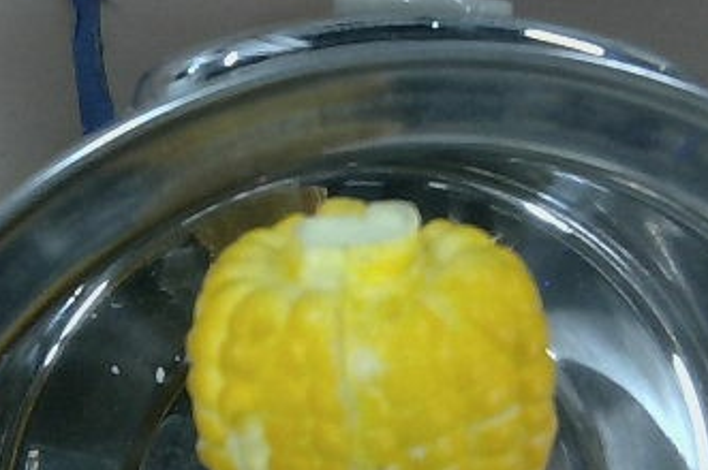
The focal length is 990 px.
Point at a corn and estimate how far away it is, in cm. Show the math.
Position in the image: (371, 370)
Opposite edges: (202, 458), (546, 458)
Size in the image = 546 − 202 = 344 px
Actual size ≈ 4.5 cm
Distance from the camera = focal length × actual size ÷ size in the image = 990 × 4.5 ÷ 344 = 13.0 cm
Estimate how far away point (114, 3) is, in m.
0.277
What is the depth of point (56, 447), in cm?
22.2
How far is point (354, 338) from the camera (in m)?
0.124
